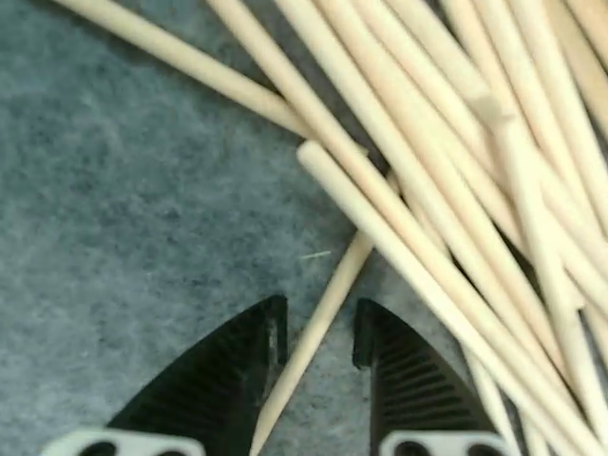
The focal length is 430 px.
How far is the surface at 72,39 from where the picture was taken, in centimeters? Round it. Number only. 10
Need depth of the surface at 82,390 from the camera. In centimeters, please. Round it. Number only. 13
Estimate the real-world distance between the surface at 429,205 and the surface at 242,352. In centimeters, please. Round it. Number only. 6
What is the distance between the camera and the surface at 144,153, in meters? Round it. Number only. 0.10
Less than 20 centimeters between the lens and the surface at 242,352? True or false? true
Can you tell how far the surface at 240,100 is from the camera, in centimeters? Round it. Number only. 10
